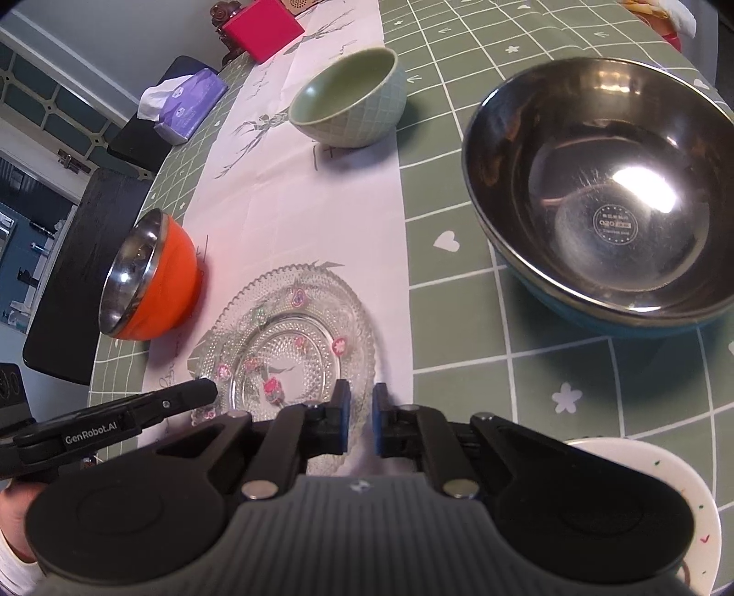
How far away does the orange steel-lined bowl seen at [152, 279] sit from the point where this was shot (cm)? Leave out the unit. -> 23.5
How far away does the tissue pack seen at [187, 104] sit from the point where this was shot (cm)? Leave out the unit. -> 52.3
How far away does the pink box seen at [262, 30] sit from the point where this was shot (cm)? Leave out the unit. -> 48.5
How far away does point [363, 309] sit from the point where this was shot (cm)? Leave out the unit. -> 18.8
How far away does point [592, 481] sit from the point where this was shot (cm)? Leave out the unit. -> 5.1
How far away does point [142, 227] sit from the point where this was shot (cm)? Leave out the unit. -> 29.1
